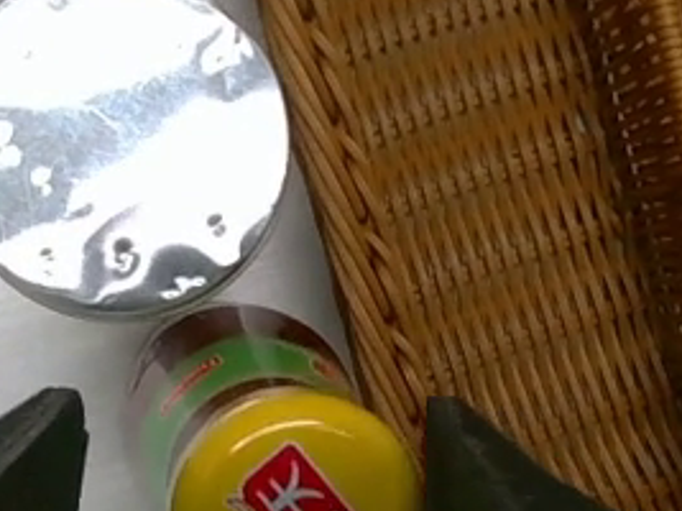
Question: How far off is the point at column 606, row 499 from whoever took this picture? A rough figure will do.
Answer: 32 centimetres

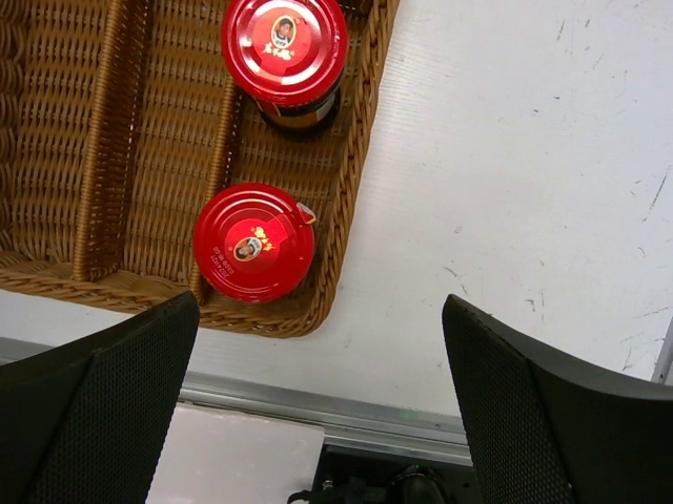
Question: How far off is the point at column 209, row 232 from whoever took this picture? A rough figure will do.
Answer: 22 centimetres

